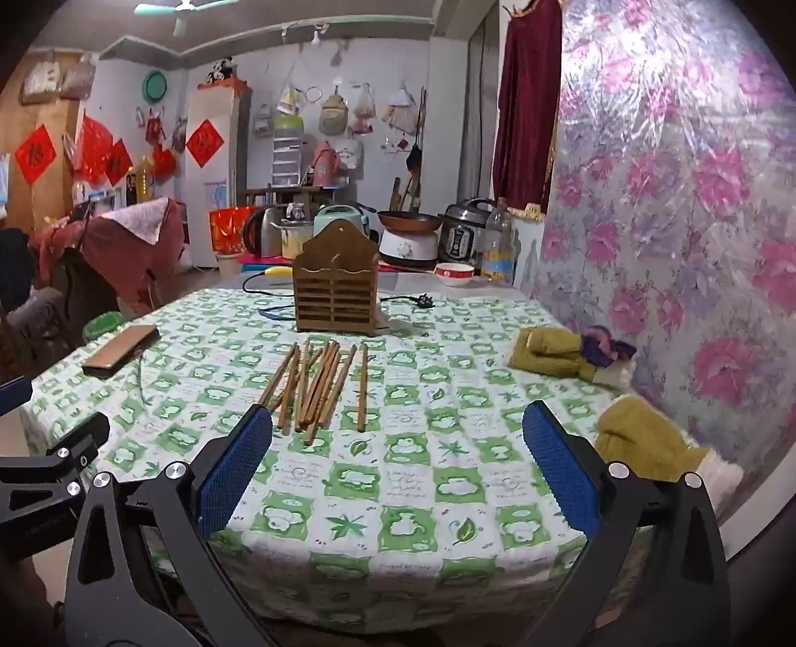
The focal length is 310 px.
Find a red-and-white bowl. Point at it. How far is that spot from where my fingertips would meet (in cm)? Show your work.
Where the fingertips would meet: at (401, 402), depth ≈ 12.9 cm
Red-and-white bowl: at (454, 274), depth ≈ 90.4 cm
Ahead = object depth - fingertip depth = 90.4 - 12.9 = 77.5 cm
Right of the fingertips ≈ 16.5 cm
Down from the fingertips ≈ -16.7 cm
Straight-line distance = √(ahead² + right² + down²) = √(77.5² + 16.5² + (-16.7)²) = 81.0 cm
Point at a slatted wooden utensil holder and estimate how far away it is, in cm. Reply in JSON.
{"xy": [336, 270], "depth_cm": 49.8}
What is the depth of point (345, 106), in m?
2.13
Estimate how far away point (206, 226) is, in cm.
228.1
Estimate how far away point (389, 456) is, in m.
0.27
